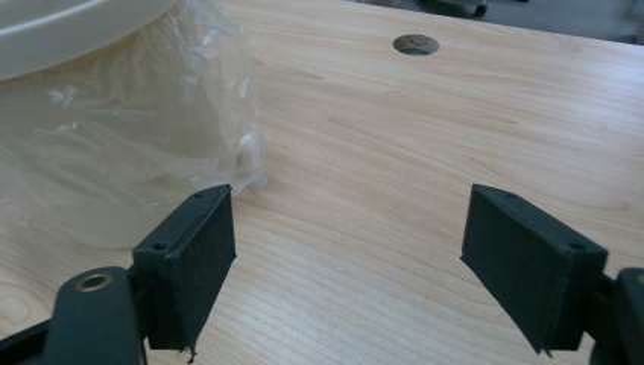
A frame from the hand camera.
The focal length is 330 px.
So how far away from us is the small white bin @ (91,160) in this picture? It's about 15.2 centimeters away.
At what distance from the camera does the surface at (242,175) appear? Roughly 21.6 centimeters.
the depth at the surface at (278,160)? I'd estimate 25.3 centimeters.
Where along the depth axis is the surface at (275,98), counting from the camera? About 30.6 centimeters from the camera.
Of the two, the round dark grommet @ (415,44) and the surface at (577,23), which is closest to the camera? The round dark grommet @ (415,44) is closer to the camera.
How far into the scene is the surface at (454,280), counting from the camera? 18.4 centimeters from the camera.
